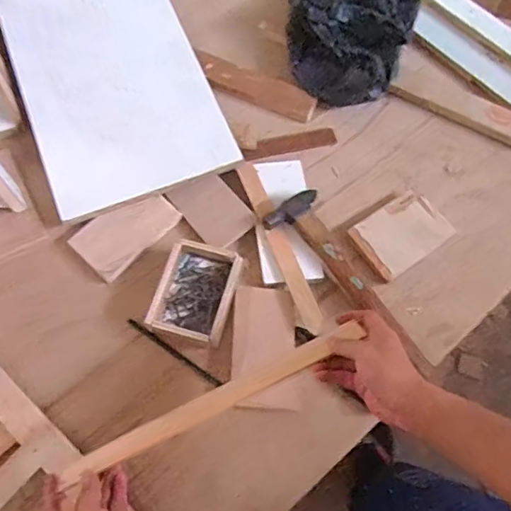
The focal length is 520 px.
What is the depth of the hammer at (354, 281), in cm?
71.3
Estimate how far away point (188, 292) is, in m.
0.69
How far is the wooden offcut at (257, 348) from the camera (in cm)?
68.6
